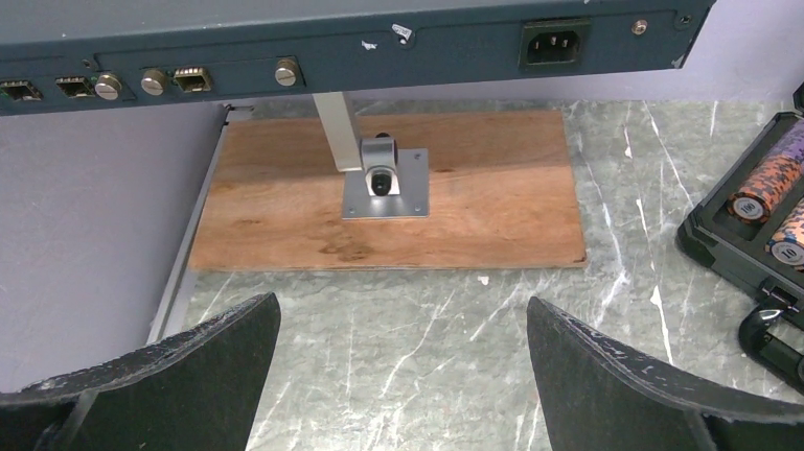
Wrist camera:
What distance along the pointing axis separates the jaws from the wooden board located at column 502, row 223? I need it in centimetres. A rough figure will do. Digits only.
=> 26
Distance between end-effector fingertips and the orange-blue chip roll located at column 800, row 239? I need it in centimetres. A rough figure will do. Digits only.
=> 44
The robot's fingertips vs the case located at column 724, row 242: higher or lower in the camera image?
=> lower
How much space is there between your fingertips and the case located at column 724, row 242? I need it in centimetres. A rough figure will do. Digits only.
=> 42
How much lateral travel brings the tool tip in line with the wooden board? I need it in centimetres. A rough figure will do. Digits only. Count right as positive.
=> 10
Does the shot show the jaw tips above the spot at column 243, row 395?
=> yes
